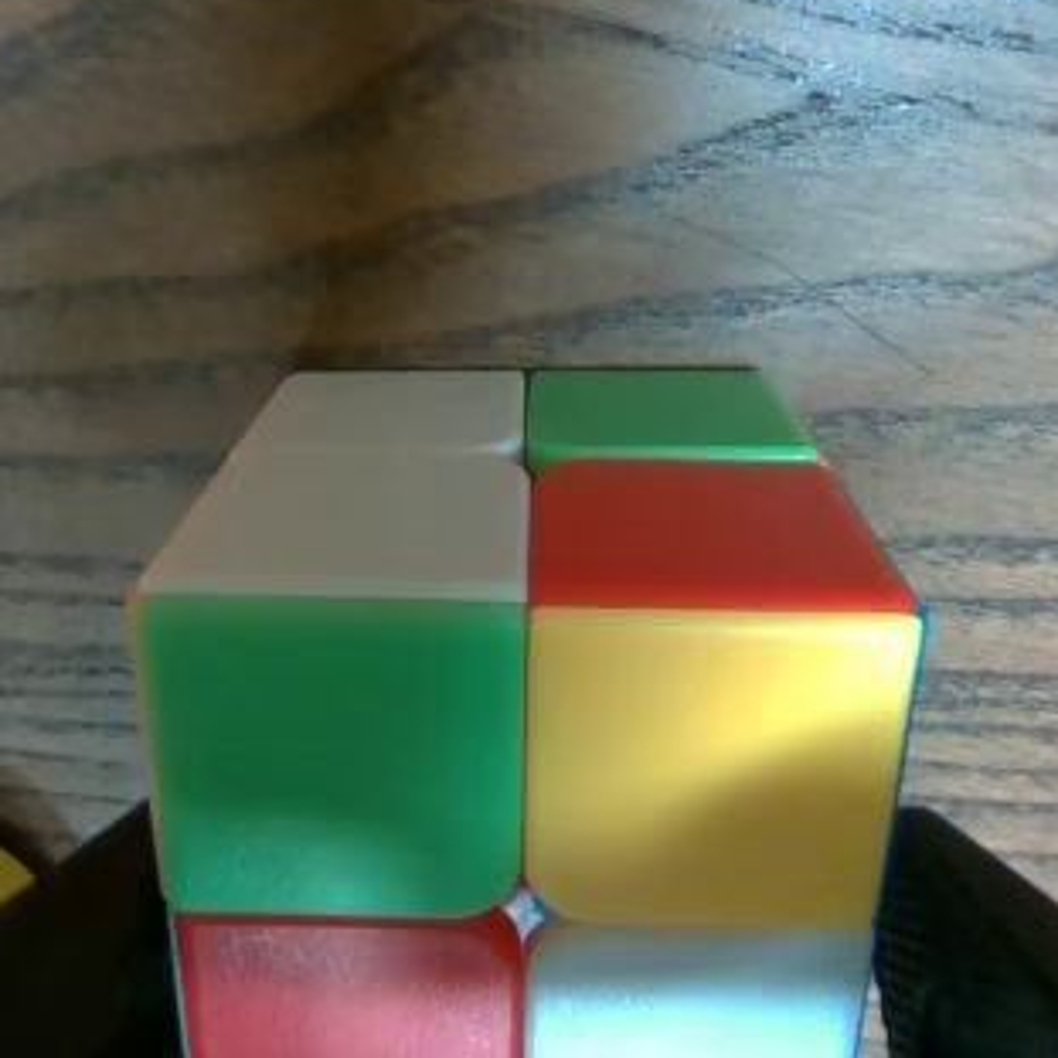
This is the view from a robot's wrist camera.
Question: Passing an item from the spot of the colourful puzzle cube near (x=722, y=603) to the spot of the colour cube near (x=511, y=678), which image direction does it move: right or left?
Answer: left

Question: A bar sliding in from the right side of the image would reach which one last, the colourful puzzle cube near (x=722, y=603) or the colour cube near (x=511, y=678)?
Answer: the colour cube

